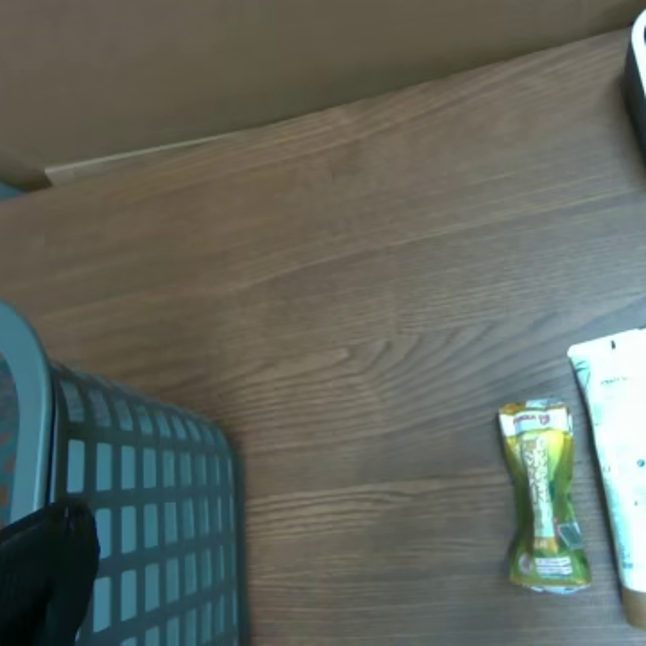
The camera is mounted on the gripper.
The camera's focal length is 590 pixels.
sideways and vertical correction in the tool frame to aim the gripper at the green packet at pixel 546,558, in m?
Right: 0.105 metres; down: 0.245 metres

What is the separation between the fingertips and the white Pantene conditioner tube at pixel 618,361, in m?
Approximately 0.390 metres

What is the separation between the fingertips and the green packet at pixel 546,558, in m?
Approximately 0.342 metres

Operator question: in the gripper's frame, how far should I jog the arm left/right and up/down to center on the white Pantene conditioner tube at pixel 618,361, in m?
Right: 0.173 metres; down: 0.149 metres

